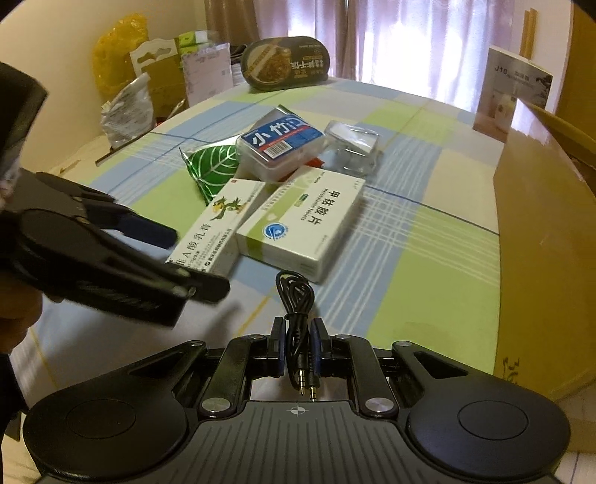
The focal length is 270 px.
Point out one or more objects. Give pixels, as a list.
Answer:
- coiled black audio cable [297, 298]

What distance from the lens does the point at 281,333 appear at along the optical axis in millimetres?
111

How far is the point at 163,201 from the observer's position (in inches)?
11.46

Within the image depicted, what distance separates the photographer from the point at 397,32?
0.963 metres

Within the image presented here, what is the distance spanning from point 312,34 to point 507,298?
1.564 metres

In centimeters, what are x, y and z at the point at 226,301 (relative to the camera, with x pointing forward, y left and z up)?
(20.2, 5.1, -3.2)

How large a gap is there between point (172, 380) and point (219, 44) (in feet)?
4.848

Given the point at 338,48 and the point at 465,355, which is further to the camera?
the point at 338,48

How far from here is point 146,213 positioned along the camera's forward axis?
27.9 cm

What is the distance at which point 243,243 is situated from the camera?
21.9 cm

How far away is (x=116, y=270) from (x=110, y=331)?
5.12 inches

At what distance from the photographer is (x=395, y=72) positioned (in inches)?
44.43

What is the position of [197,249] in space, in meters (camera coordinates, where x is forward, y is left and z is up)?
(0.201, 0.073, 0.007)

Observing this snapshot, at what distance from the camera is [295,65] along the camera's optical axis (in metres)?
0.519

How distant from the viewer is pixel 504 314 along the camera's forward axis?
0.170 m

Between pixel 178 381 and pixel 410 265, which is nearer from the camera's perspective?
pixel 178 381

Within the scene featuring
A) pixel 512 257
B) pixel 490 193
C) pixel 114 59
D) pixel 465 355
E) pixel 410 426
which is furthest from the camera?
pixel 114 59

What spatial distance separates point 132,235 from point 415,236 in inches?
9.71
